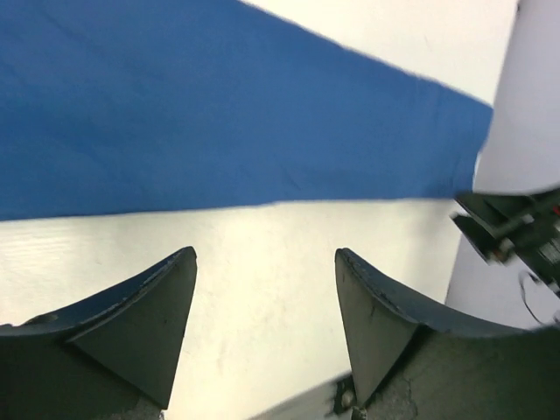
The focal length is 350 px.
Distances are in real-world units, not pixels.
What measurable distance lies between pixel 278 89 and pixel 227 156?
0.260 feet

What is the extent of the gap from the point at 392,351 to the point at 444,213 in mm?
642

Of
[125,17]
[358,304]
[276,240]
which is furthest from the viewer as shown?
[276,240]

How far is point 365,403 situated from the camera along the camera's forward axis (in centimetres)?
10.1

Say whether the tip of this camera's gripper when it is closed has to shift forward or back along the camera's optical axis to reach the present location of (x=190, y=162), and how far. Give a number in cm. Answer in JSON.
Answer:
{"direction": "forward", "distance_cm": 13.5}

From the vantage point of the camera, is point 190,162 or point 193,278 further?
point 190,162

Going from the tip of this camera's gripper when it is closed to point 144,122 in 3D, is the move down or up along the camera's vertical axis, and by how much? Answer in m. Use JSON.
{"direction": "up", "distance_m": 0.086}

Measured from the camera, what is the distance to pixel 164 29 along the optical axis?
9.72 inches

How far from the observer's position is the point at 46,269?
10.19 inches

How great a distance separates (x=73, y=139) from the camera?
0.234m

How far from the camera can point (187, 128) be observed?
0.274 metres

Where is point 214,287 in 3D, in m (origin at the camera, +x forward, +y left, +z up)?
(0.365, 0.067, -0.078)

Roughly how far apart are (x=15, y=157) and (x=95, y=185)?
5.0cm

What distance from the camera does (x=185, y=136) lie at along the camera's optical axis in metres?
0.276

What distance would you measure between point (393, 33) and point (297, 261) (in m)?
0.316

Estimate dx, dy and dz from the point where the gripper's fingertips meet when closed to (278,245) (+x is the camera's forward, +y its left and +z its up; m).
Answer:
(0.258, -0.006, -0.020)

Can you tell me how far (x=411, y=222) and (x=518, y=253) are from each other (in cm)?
16.6

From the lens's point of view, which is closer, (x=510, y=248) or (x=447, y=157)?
(x=510, y=248)

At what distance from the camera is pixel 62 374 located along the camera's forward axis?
0.192ft

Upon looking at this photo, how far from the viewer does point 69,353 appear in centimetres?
6.0

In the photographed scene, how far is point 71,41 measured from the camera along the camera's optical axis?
0.727 ft

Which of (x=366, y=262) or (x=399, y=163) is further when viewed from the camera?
(x=399, y=163)

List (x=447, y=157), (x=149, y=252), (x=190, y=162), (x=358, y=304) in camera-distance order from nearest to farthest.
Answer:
(x=358, y=304)
(x=190, y=162)
(x=149, y=252)
(x=447, y=157)

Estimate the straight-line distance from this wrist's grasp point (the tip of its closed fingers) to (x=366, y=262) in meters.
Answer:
0.045

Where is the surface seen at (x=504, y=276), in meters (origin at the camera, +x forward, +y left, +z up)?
(0.722, -0.480, -0.132)

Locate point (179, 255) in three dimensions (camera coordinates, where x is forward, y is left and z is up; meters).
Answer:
(0.130, 0.037, -0.016)

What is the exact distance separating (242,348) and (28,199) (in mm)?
281
